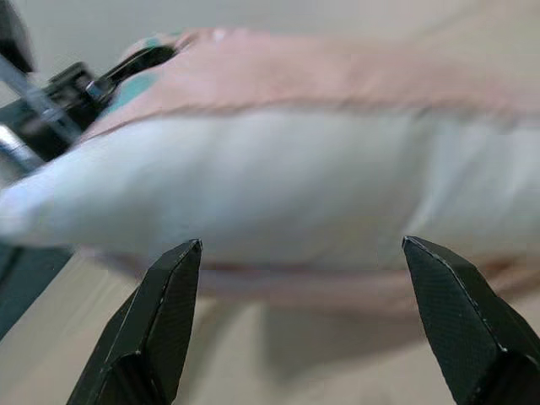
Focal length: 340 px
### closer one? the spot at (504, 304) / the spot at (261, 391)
the spot at (504, 304)

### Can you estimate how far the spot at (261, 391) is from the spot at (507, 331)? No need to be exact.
approximately 266 millimeters

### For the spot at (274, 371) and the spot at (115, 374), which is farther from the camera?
the spot at (274, 371)

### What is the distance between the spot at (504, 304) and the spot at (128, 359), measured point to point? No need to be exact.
approximately 79 millimeters

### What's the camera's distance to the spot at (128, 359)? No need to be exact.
approximately 63 millimeters

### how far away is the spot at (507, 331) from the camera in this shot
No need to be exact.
approximately 67 millimeters

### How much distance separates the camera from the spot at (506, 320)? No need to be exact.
approximately 70 millimeters

